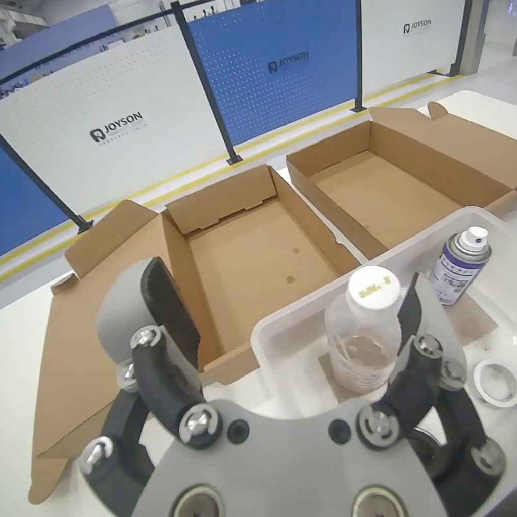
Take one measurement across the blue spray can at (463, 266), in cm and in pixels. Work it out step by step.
Physical size ≈ 4.4 cm
Endpoints: (441, 250), (476, 276)
Apparent size = sqrt((476 - 441)^2 + (276 - 250)^2) = 44 px
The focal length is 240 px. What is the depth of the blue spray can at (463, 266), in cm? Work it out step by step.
Distance = focal length * physical size / apparent size = 240 * 4.4 / 44 = 24.0 cm
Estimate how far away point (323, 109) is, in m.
2.486
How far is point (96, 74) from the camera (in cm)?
154.7
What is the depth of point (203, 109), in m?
1.997
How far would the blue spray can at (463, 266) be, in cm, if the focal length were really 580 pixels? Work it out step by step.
Distance = focal length * physical size / apparent size = 580 * 4.4 / 44 = 58.0 cm
